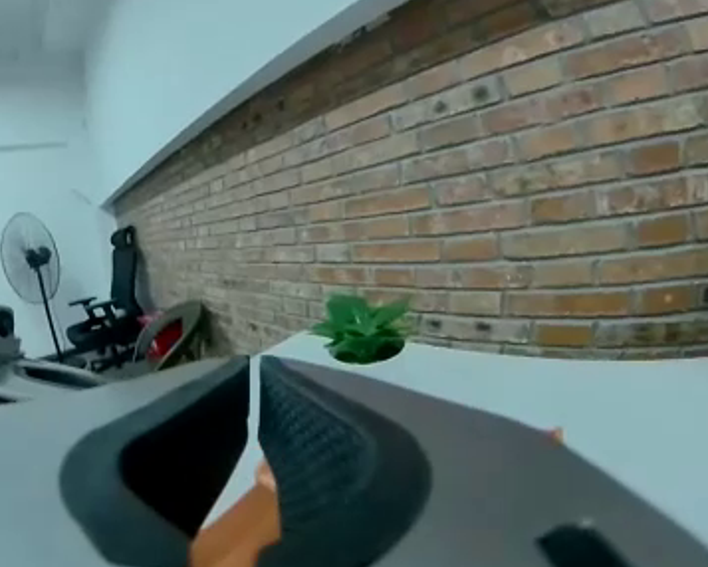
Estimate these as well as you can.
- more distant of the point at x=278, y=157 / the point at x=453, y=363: the point at x=278, y=157
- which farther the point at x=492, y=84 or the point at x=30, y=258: the point at x=30, y=258
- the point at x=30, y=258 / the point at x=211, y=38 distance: 238.5 cm
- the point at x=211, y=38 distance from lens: 66.6 cm
